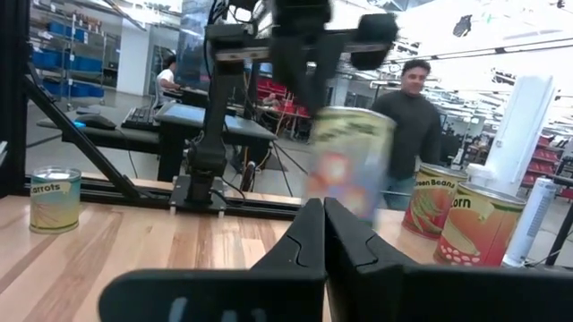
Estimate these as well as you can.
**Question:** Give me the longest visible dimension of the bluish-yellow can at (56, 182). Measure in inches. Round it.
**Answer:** Roughly 5 inches.

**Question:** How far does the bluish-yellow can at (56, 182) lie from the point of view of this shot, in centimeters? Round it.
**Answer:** 48 centimeters.

